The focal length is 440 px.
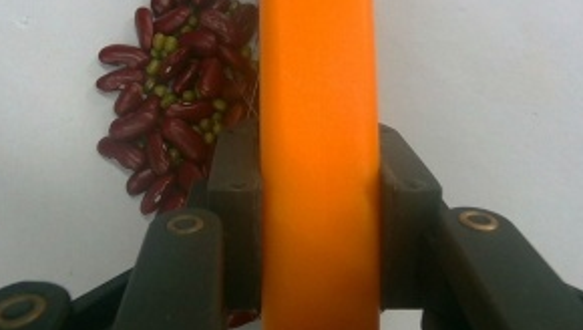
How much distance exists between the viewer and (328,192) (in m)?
0.074

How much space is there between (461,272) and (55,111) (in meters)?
0.125

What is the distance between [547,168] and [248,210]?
153 mm

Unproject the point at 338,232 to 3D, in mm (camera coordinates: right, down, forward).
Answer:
(8, 11, 74)

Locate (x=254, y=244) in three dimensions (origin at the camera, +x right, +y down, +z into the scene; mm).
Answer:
(-6, 13, 72)

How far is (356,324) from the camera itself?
0.255 feet

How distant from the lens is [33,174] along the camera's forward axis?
0.425ft

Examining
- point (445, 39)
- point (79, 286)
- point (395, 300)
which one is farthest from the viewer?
point (445, 39)

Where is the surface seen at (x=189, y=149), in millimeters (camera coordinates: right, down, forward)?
(-32, -5, 137)

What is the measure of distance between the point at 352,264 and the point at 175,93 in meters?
0.089

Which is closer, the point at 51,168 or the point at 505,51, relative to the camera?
the point at 51,168

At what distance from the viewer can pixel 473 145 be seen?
17.1 centimetres

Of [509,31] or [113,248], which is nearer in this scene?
[113,248]

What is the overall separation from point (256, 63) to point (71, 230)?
7.9 centimetres

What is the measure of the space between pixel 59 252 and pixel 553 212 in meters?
0.180

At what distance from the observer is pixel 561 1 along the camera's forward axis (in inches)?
7.48

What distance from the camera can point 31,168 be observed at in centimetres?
13.0

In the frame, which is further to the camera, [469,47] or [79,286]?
[469,47]

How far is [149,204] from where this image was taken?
13.6 centimetres

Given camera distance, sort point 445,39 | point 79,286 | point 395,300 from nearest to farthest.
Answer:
point 395,300, point 79,286, point 445,39

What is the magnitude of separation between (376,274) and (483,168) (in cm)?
11.2

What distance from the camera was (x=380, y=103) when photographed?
16.4 centimetres

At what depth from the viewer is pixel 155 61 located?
138 millimetres
